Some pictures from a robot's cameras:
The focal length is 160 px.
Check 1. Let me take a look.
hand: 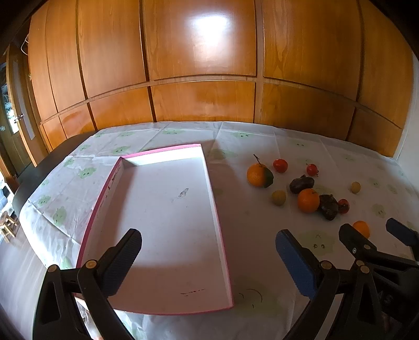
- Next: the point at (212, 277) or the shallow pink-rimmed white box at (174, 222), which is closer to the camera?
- the point at (212, 277)
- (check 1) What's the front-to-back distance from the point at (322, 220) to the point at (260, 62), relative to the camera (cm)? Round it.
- 16 centimeters
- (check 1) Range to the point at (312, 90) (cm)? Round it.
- 37 centimeters
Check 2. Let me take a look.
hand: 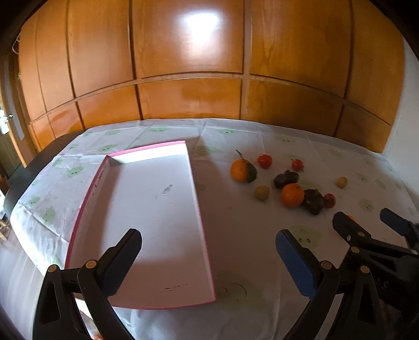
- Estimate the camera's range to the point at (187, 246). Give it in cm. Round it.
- 19 centimeters
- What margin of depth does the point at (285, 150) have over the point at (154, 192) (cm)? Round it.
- 11 centimeters
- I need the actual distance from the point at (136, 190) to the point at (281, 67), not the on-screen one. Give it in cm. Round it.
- 52 centimeters
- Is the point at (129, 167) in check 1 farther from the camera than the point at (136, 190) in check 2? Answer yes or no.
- yes
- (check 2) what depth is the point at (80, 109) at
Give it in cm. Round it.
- 53 centimeters
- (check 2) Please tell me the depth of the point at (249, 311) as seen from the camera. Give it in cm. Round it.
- 13 centimeters
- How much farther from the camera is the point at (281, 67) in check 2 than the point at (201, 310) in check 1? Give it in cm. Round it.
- 23 centimeters
